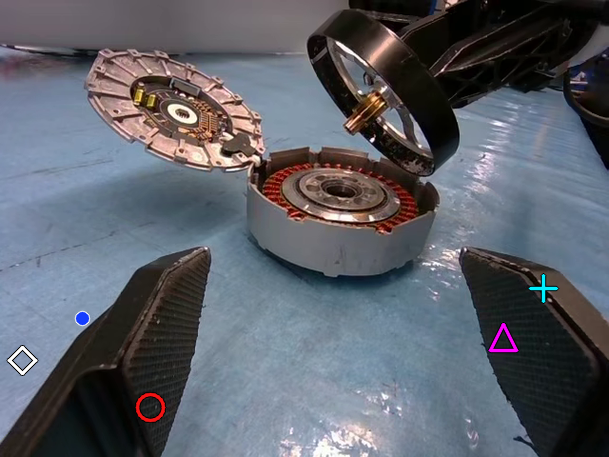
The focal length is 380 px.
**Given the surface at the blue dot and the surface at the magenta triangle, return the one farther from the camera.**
the surface at the blue dot

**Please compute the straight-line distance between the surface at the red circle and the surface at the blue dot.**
0.083 meters

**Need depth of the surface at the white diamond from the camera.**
0.114 meters

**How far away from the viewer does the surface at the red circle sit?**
0.066 meters

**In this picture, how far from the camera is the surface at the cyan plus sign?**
0.071 meters

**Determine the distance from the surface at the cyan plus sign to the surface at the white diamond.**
0.142 meters

